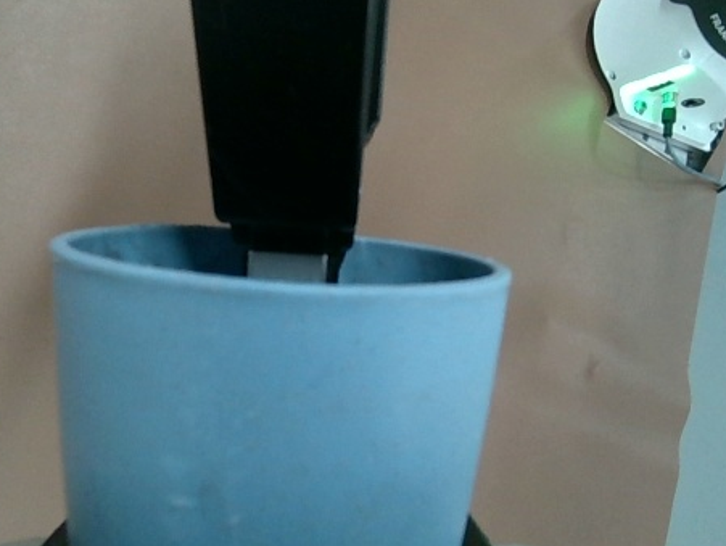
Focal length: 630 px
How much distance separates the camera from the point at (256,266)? 14.8 centimetres.
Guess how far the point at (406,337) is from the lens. About 8.8 centimetres.
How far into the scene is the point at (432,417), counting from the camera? It's roughly 9.4 centimetres from the lens.
